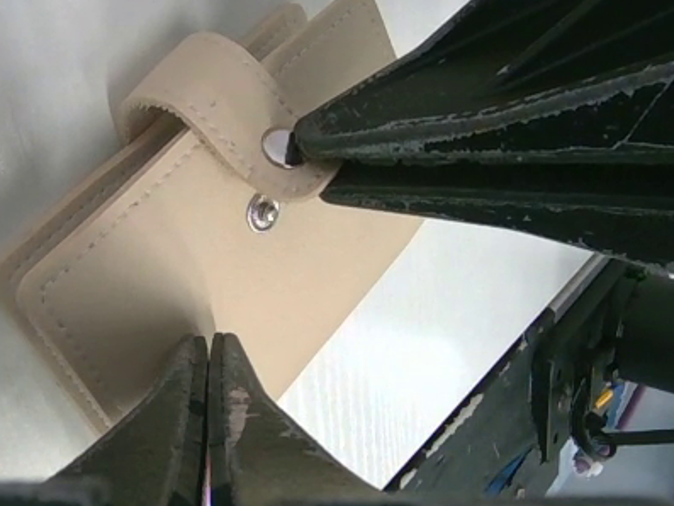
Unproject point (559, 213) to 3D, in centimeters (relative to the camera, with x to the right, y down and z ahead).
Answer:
(3.5, -0.6, 12.5)

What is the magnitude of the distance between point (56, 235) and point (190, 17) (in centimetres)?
6.1

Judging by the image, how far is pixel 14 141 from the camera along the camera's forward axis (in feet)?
0.417

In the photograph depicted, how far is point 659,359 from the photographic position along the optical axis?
0.421m

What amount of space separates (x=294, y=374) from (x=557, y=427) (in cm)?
27.0

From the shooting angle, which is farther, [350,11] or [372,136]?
[350,11]

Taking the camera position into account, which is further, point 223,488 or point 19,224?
point 19,224

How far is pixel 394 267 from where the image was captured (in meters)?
0.252

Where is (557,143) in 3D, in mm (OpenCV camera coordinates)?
(32, -16, 117)

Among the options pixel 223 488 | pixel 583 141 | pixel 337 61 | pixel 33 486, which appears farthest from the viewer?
pixel 337 61

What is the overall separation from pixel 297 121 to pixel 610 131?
2.37 inches

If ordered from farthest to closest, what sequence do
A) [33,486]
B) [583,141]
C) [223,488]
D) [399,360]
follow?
[399,360] > [583,141] > [223,488] > [33,486]

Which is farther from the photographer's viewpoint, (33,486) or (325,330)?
(325,330)

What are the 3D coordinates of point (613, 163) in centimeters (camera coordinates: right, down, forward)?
(4.1, -1.3, 11.9)

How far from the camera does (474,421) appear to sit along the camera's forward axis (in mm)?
332

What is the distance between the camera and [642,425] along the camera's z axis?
519mm

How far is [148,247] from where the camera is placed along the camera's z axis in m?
0.132

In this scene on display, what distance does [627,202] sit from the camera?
0.389ft

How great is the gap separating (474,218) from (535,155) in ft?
0.060

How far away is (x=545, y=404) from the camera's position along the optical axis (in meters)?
0.385

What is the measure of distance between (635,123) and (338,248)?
3.12 inches

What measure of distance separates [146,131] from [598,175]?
8.3 cm

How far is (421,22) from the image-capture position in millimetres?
234
